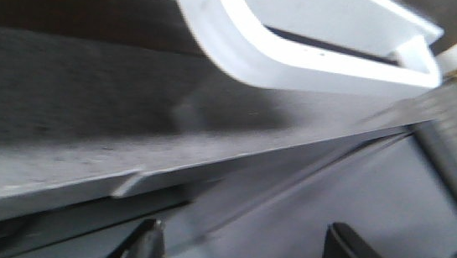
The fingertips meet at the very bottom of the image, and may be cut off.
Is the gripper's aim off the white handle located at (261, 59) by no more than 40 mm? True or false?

False.

